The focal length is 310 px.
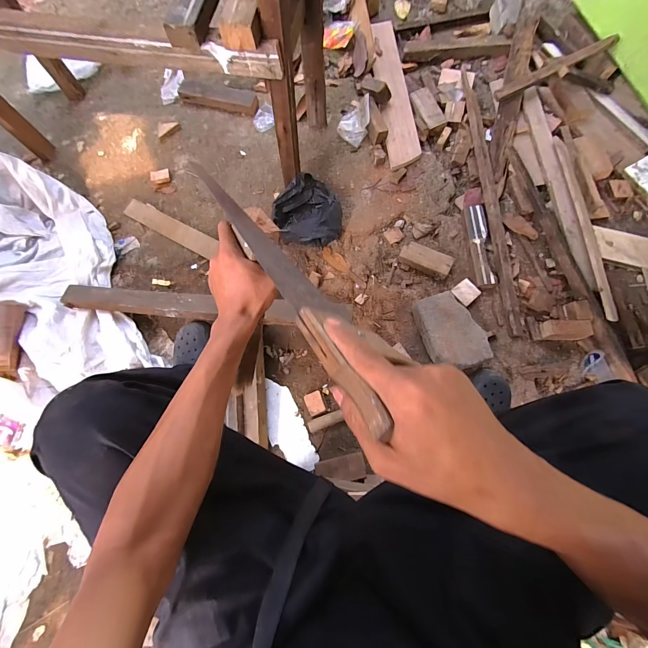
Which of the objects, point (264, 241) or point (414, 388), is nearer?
point (414, 388)

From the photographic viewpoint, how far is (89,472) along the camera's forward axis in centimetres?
30.5

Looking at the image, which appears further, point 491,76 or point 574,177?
point 491,76

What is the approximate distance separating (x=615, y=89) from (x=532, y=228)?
55.5cm

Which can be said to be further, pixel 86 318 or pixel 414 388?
pixel 86 318

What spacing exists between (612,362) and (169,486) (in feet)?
3.250

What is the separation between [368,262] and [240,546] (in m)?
0.754

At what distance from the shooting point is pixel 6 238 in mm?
908

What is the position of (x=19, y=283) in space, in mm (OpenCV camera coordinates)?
(-835, -110, 861)

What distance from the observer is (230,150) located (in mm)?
1030

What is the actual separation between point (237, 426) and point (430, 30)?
146.6 cm

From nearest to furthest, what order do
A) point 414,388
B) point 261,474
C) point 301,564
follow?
point 414,388 < point 301,564 < point 261,474

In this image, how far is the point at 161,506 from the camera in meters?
0.274

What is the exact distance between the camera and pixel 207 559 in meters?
0.337

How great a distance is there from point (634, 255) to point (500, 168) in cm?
42.8

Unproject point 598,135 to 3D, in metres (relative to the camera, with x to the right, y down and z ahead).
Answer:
(0.801, -0.551, 0.917)

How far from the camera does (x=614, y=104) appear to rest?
956 mm

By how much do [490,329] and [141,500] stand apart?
84.5 cm

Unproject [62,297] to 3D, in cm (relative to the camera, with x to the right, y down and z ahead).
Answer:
(-70.6, -7.1, 84.7)

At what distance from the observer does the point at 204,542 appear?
1.120 ft

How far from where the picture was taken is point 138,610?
0.737ft

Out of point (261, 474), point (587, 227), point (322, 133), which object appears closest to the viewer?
point (261, 474)

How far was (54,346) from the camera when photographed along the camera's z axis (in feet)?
2.759
